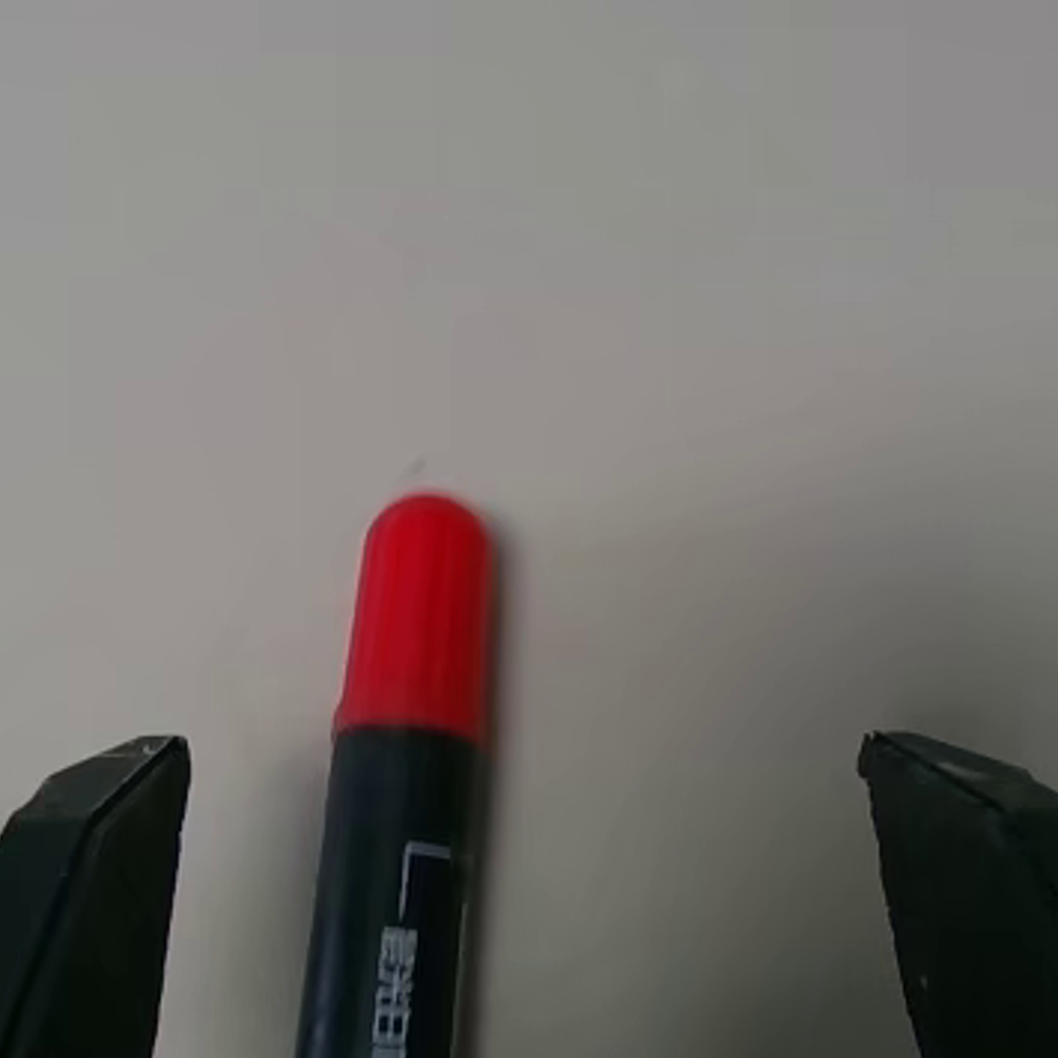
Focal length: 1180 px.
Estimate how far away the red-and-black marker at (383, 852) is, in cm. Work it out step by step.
Actual size ≈ 1.9 cm
Opposite edges: (322, 846), (473, 861)
Size in pixels = √((473 - 322)² + (861 - 846)²) = 152 px
Distance = focal length × actual size / size in pixels = 1180 × 1.9 / 152 = 14.8 cm
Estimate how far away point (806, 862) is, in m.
0.14
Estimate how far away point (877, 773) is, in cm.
12.0
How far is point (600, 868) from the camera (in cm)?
14.5
